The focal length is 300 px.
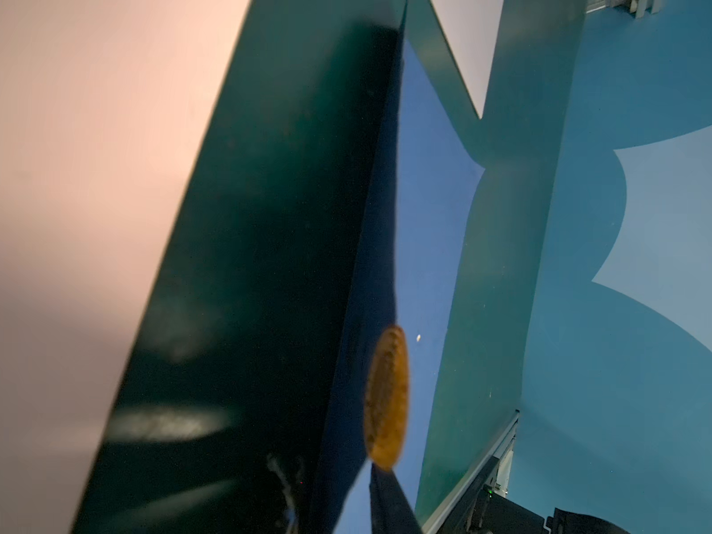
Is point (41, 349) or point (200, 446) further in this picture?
point (200, 446)

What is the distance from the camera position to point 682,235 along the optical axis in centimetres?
47.1

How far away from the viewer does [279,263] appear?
0.08m

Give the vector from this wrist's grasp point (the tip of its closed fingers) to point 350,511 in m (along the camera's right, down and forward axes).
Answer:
(0.003, 0.042, 0.032)

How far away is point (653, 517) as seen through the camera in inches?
17.81

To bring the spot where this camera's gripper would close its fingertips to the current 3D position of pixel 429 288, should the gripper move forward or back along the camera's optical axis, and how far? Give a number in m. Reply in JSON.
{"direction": "forward", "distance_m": 0.076}

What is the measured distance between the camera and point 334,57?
0.09 m

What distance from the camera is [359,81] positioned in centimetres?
10.3

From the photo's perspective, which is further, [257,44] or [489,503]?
[489,503]

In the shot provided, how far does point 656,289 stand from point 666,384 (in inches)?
5.20

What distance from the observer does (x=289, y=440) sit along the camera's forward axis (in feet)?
0.31

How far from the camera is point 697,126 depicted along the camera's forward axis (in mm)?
477

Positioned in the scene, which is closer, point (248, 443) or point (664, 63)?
point (248, 443)

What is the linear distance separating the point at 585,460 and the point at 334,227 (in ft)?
2.12

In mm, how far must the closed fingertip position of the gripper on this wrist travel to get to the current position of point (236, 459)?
32

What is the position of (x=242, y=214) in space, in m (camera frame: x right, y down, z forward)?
(-0.028, -0.012, 0.073)

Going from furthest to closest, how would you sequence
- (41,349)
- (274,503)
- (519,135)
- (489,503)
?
1. (489,503)
2. (519,135)
3. (274,503)
4. (41,349)

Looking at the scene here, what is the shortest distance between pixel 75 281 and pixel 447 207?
163 millimetres

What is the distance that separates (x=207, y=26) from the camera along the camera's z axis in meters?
0.06

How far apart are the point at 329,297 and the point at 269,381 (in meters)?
0.03

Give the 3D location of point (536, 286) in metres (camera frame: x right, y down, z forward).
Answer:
(0.322, 0.037, 0.555)

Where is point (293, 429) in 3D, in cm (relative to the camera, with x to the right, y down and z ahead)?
(-2.1, 5.1, 9.5)

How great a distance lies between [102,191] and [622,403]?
671 millimetres

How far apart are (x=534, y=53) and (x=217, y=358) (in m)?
0.35

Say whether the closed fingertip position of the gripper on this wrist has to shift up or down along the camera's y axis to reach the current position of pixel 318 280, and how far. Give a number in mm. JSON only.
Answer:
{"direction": "up", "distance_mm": 53}

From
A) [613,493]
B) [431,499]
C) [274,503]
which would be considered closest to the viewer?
[274,503]

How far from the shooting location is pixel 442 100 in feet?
0.51
